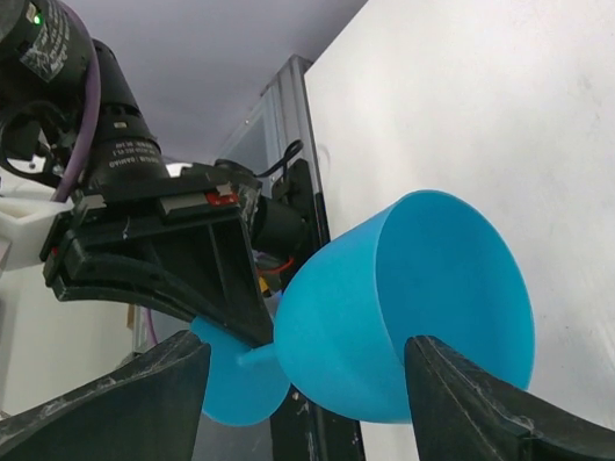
the blue cup approach depth from the jaw tips - 4.9 cm.
TCP lateral offset to the blue cup - Right by 4.5 cm.
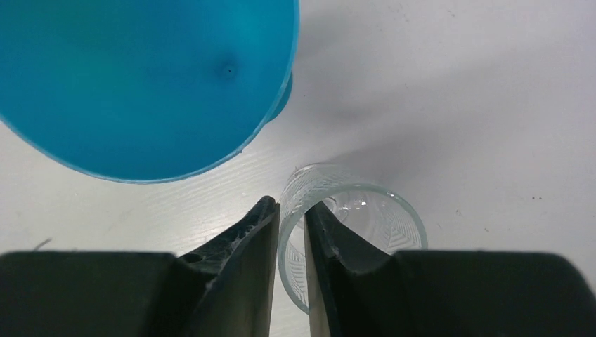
the blue cup approach depth from the jaw tips - 2.9 cm.
TCP lateral offset to the blue cup - Left by 6.2 cm.
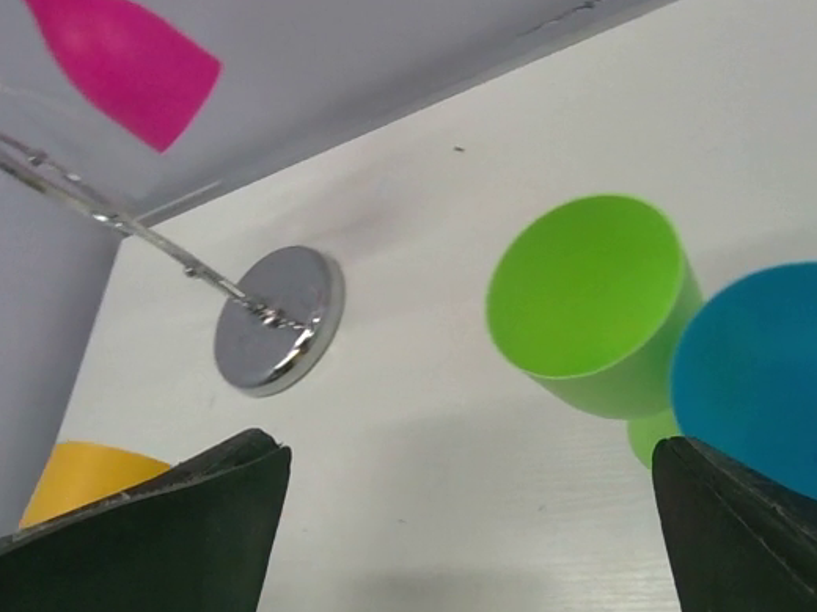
the green cup @ (593, 289) approach depth from the jaw tips - 14.2 cm.
TCP lateral offset to the green cup @ (593, 289) - Right by 5.4 cm.
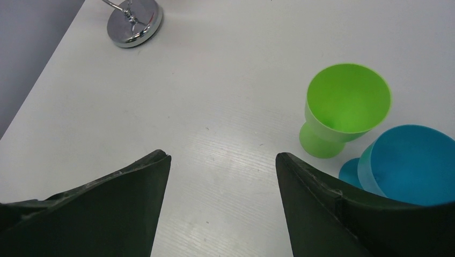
the green cup @ (348, 104) approach depth from the jaw tips - 13.0 cm.
TCP lateral offset to the blue cup @ (403, 168) - Right by 22.2 cm.
